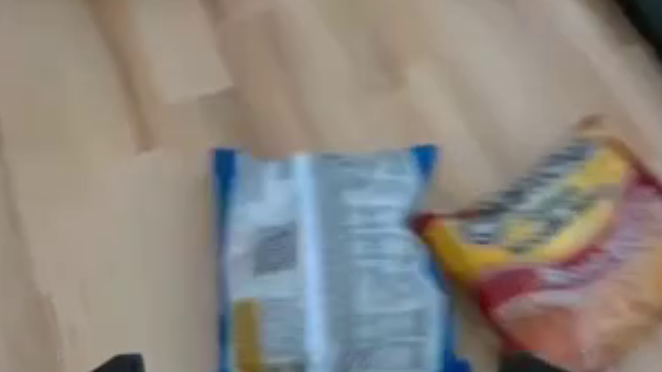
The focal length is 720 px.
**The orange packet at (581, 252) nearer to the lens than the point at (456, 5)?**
yep

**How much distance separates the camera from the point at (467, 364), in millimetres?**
That's 318 mm.

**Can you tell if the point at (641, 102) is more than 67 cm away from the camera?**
nope

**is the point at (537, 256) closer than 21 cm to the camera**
nope

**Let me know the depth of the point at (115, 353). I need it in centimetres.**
32.8 cm from the camera.

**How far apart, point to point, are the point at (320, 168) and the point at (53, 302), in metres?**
approx 0.147 m

